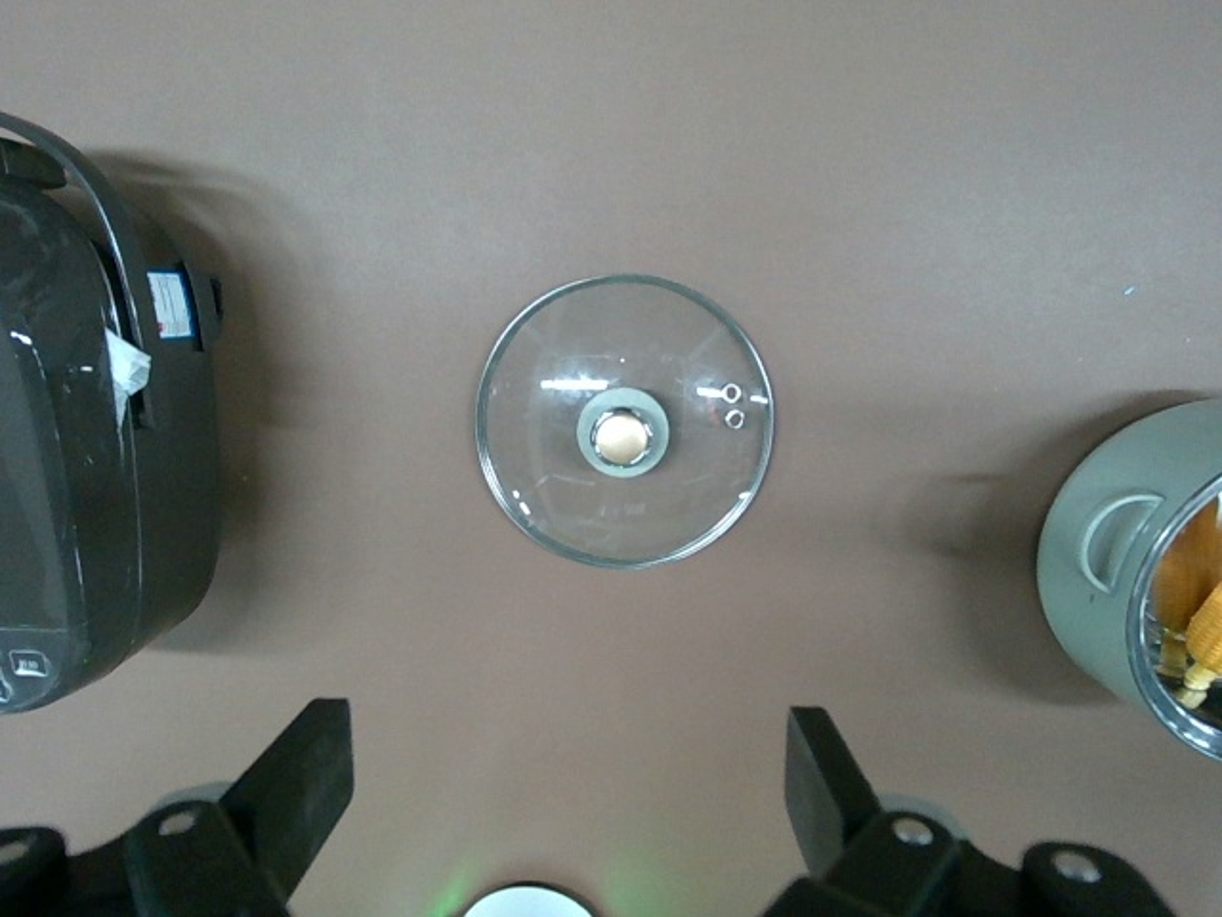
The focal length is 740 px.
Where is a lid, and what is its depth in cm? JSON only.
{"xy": [625, 392], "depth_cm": 56.7}
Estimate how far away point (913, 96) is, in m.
0.543
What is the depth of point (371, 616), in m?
0.646
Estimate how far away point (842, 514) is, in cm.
61.1
